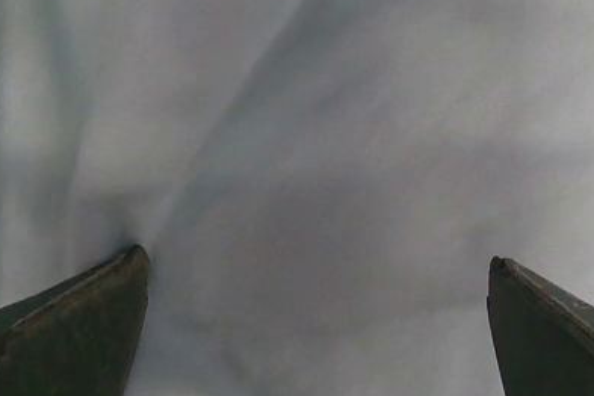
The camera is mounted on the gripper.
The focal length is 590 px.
Determine whether the cloth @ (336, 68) is within 4 cm of the end-effector fingertips. True or false? Answer: false
